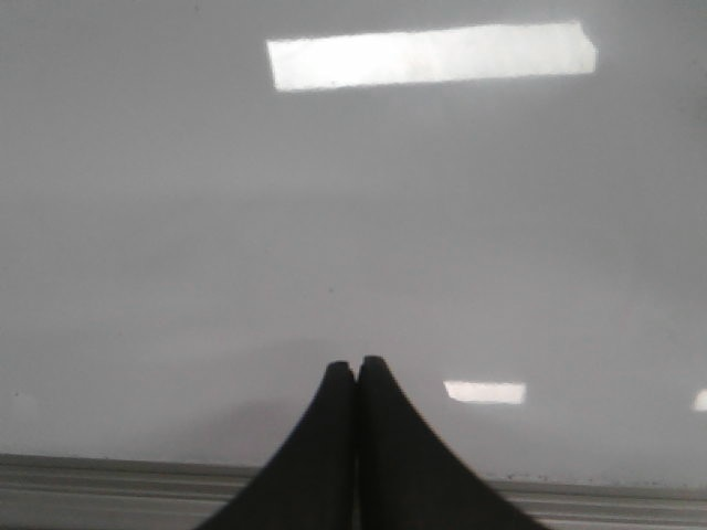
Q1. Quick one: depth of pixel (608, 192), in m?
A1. 0.161

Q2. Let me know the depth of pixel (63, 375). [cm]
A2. 15.9

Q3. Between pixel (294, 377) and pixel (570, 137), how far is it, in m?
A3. 0.109

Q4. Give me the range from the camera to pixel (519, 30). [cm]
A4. 17.0

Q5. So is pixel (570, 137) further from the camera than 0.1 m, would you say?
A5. Yes

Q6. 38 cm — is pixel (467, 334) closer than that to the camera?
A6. Yes

